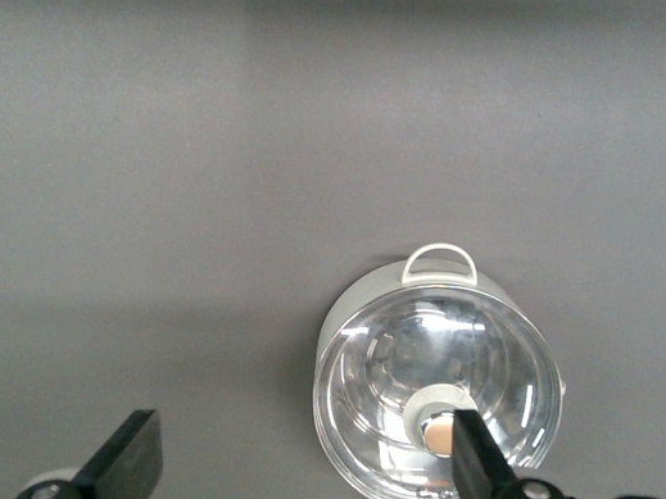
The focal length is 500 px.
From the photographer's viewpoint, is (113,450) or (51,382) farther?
(51,382)

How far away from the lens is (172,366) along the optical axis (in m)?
0.625

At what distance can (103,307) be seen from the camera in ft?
2.018

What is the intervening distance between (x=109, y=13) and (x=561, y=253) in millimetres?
591

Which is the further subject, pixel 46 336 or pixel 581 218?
pixel 46 336

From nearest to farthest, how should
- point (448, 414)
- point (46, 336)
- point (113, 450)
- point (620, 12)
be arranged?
point (113, 450)
point (448, 414)
point (620, 12)
point (46, 336)

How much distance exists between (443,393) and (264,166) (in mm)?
320

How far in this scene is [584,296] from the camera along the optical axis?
0.594m

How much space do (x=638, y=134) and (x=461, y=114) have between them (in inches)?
7.97

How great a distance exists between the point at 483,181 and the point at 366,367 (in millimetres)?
255

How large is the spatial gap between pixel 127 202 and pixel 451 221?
1.265 ft

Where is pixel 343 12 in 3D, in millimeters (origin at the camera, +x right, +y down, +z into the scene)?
(11, -264, 552)

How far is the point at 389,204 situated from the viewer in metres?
0.584

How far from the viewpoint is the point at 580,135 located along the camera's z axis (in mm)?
565

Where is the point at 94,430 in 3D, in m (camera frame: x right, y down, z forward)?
(-0.313, 0.237, 0.643)

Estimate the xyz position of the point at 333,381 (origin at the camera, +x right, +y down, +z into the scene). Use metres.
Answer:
(0.000, 0.132, 0.497)

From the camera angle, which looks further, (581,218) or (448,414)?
(581,218)

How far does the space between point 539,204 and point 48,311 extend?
24.18 inches

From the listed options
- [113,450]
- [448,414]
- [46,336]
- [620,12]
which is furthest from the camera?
[46,336]

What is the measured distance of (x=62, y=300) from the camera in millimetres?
615

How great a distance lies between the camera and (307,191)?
58.4 cm

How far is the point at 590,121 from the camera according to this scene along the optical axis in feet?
1.845

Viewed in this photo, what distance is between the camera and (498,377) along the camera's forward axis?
1.830ft
